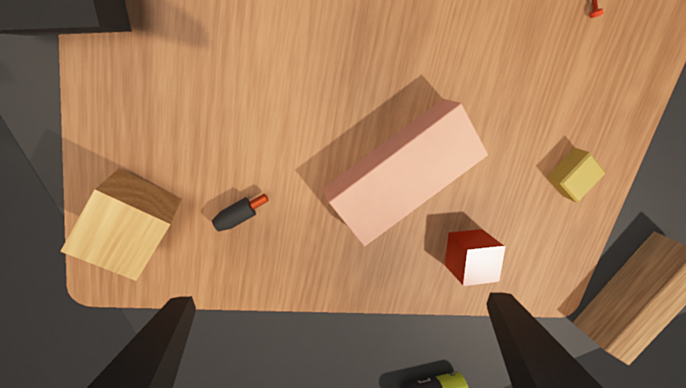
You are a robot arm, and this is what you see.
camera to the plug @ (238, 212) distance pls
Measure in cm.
22.1 cm.
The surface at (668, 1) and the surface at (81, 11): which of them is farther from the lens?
The surface at (668, 1).
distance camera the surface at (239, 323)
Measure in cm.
26.1 cm.
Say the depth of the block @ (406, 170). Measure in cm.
22.4 cm.
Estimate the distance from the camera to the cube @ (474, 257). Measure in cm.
25.1 cm.
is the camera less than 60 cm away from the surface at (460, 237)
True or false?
True.
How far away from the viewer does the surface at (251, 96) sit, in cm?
21.3 cm.
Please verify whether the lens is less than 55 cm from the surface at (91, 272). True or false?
True.
